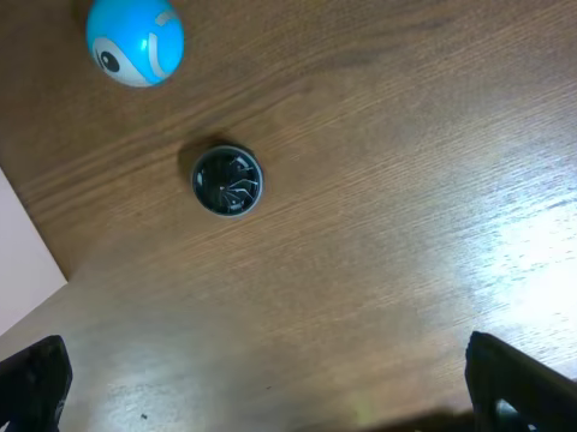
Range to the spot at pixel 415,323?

About 0.335 m.

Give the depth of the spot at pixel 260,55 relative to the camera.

About 0.274 m.

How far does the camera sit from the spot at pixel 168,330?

About 0.345 m.

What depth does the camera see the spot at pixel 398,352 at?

About 0.344 m.

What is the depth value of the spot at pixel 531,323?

About 0.331 m.

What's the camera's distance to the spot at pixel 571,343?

About 0.335 m.

